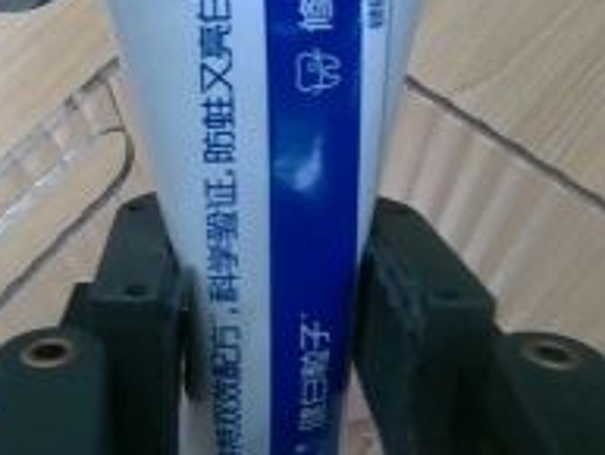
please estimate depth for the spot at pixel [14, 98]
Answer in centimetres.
24.7 centimeters
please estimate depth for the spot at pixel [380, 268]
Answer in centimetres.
9.0 centimeters
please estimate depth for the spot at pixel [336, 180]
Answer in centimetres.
8.5 centimeters
